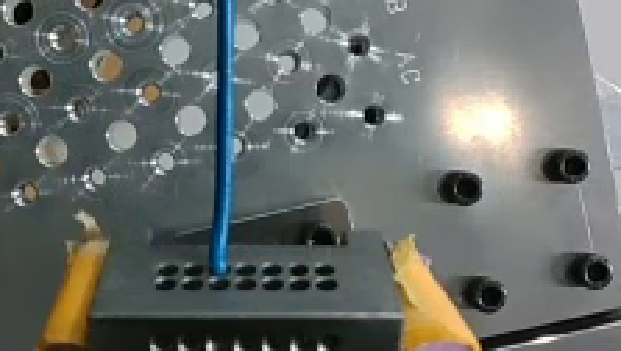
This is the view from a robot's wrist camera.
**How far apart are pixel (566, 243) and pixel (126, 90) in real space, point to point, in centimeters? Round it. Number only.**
13

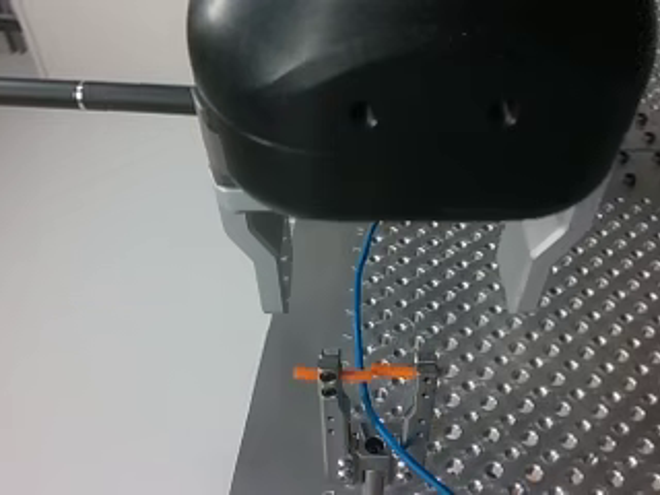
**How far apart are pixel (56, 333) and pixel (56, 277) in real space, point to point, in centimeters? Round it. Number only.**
16

